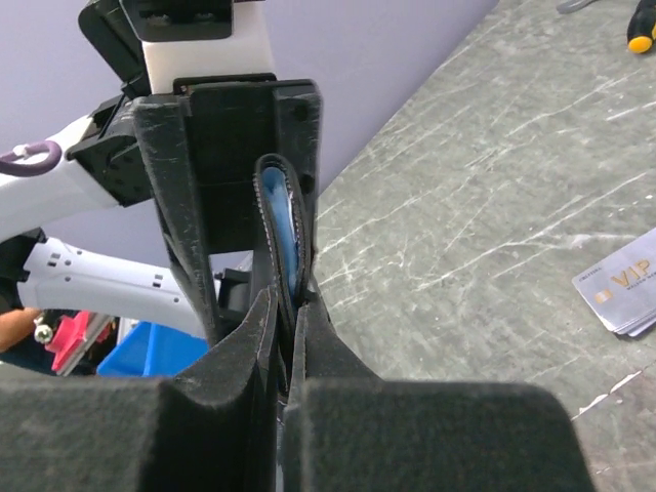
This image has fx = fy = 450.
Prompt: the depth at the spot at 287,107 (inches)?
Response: around 7.8 inches

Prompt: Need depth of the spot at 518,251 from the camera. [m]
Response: around 0.433 meters

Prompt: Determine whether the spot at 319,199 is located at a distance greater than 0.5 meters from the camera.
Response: yes

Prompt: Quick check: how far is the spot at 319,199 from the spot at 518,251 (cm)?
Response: around 38.3 centimeters

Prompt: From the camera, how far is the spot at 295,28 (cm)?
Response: around 63.6 centimeters

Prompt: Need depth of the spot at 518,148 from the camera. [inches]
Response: around 19.5 inches

